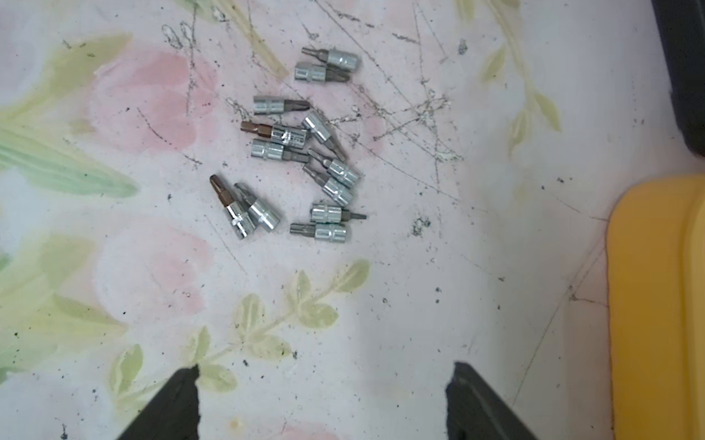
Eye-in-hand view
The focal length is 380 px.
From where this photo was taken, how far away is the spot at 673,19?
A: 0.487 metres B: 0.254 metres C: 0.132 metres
B
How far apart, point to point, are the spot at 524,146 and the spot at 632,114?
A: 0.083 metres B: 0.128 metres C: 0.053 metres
A
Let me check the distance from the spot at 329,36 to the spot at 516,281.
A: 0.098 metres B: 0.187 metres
B
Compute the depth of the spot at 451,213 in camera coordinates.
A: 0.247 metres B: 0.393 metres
A
